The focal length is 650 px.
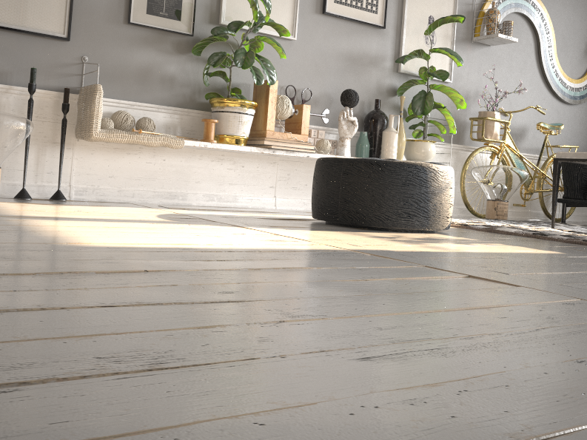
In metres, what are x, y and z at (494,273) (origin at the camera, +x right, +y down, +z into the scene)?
(0.55, 0.15, 1.82)

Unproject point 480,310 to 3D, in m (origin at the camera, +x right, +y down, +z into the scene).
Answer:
(0.35, 0.17, 1.26)

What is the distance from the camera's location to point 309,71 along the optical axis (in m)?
4.52

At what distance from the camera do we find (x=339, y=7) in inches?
181

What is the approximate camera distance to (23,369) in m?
0.70

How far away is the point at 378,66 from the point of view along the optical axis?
16.0ft

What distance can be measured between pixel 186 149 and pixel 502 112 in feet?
9.47

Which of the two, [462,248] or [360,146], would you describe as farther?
[360,146]

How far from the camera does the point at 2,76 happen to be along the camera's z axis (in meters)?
3.43

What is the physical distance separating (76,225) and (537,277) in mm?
1487

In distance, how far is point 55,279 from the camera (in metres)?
1.23

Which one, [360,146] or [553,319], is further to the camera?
[360,146]

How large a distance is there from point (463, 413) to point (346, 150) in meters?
3.91

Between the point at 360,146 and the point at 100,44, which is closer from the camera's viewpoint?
the point at 100,44

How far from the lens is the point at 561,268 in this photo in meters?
2.08

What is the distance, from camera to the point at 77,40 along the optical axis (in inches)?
142

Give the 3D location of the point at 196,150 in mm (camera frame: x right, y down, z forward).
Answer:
(-610, -438, 4096)

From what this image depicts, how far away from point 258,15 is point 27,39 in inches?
51.3

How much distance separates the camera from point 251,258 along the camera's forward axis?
1.75 m

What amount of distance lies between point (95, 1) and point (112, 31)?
19 cm

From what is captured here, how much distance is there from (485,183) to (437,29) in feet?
4.22

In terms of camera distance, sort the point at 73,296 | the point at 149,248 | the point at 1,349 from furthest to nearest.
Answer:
1. the point at 149,248
2. the point at 73,296
3. the point at 1,349

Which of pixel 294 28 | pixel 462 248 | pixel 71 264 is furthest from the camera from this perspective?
pixel 294 28
